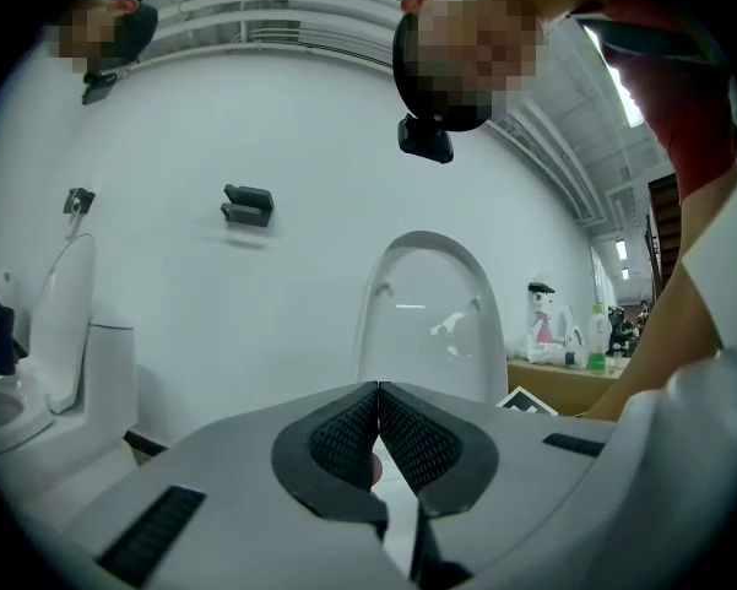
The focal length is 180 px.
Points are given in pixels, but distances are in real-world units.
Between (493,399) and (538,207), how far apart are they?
203.5 centimetres

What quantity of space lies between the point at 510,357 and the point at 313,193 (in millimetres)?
996

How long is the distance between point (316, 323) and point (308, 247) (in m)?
0.286

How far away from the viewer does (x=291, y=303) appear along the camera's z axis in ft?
2.084

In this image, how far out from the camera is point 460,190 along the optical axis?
0.960m

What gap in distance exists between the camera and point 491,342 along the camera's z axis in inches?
17.02

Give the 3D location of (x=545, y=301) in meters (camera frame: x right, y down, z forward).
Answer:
(1.291, 0.047, 1.037)

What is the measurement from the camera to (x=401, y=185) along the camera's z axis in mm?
831

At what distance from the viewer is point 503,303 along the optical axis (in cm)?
95.1

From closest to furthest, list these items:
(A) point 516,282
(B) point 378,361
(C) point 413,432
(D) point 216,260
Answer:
(C) point 413,432
(B) point 378,361
(D) point 216,260
(A) point 516,282

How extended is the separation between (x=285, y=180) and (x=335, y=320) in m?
0.617

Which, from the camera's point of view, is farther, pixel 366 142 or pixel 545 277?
pixel 545 277

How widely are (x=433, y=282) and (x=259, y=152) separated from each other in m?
0.921

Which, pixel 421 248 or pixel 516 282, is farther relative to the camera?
pixel 516 282

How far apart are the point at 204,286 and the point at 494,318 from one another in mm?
952

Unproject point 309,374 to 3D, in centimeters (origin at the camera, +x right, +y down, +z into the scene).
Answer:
(-21.2, 28.5, 62.1)

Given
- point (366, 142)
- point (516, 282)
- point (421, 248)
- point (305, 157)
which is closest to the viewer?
point (421, 248)

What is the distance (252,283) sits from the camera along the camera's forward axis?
1.983 feet

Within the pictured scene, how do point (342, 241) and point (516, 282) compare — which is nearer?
point (342, 241)

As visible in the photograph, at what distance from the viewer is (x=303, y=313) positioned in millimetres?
644

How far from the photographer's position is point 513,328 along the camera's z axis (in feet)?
3.137

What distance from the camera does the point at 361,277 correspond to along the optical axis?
71.8 cm

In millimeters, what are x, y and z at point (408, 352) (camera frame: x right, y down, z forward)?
(91, 132, 405)
